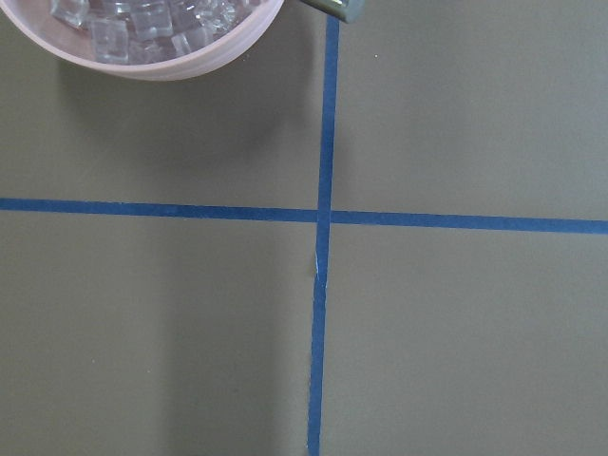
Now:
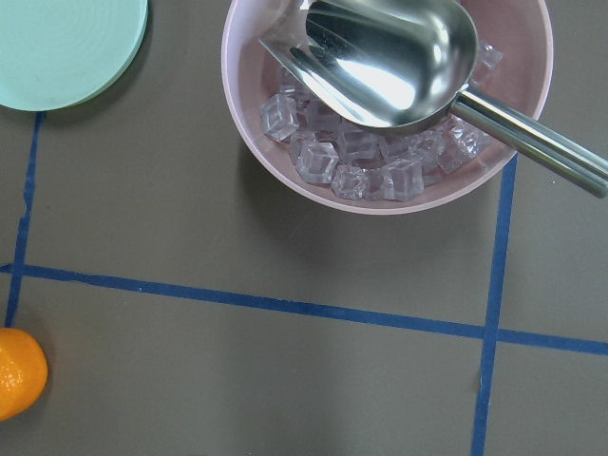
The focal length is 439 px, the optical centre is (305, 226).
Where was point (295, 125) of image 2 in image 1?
[85, 6]
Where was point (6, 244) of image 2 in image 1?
out of view
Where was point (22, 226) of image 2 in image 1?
out of view
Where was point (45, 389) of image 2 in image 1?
out of view
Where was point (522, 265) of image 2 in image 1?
[351, 144]
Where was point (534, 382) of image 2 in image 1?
[369, 260]
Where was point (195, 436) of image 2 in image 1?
[38, 349]
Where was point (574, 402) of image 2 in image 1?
[410, 277]
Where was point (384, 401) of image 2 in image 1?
[223, 294]
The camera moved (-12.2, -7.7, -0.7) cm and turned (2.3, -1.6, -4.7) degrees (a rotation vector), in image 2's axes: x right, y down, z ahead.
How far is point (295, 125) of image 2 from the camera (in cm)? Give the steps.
In image 1: (85, 6)
Lens distortion: small
With the camera's turn undone = (85, 6) rotated by (-2.3, 1.6, 4.7) degrees = (122, 14)
Shift in x = 122 - 295 = -173 px
Pixels from centre = 122 - 305 = -183 px
Depth = (focal length × move right - pixels from centre × move ahead) / shift = (439 × (-12.2) - (-183) × (-0.7)) / (-173) = (-5355.8 - 128.1) / (-173) = -5483.9 / (-173) = 31.7 cm
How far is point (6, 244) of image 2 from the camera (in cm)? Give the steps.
In image 1: out of view, so can't triangulate
Depth ≈ 38.3 cm
